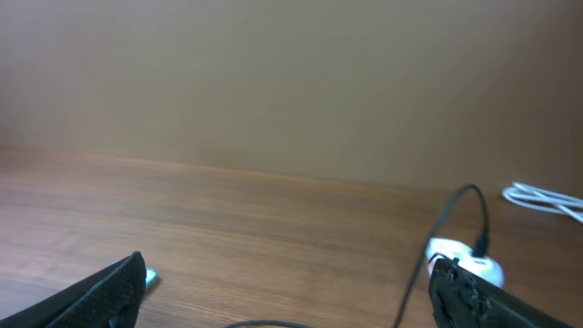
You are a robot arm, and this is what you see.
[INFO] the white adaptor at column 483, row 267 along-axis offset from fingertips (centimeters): 17.5
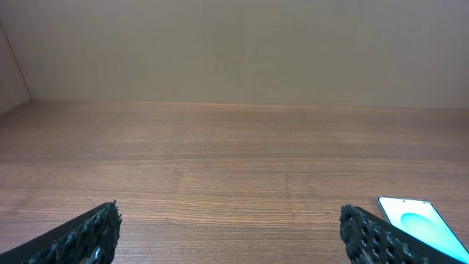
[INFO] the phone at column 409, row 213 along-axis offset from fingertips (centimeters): 16.0
